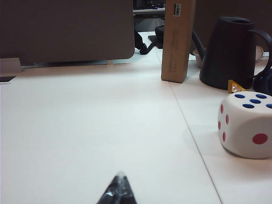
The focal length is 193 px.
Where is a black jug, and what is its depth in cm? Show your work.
Pixel: (227, 51)
Edge pixels: (232, 16), (232, 79)
Span in pixels = 79 - 16 = 63 px
Physical span ≈ 17.4 cm
Depth = focal length * physical span / span in pixels = 193 * 17.4 / 63 = 53.3 cm
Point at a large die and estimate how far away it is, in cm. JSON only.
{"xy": [249, 123], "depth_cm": 27.9}
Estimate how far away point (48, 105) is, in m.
0.491
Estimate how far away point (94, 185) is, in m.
0.272
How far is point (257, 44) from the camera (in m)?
0.767
